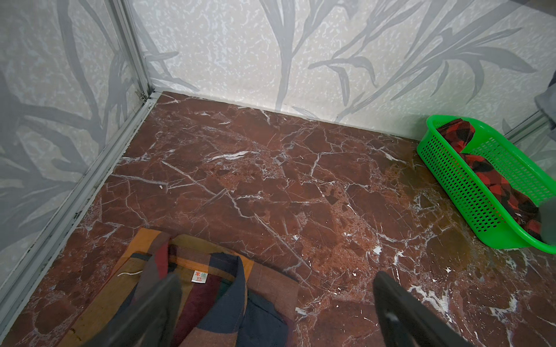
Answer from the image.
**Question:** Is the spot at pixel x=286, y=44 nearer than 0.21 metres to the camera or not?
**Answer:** no

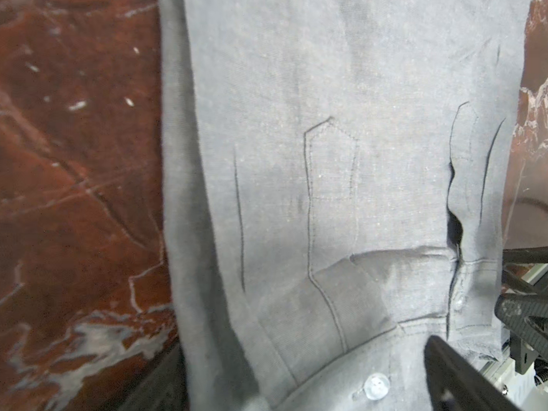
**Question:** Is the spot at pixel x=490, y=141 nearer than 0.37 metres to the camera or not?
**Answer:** yes

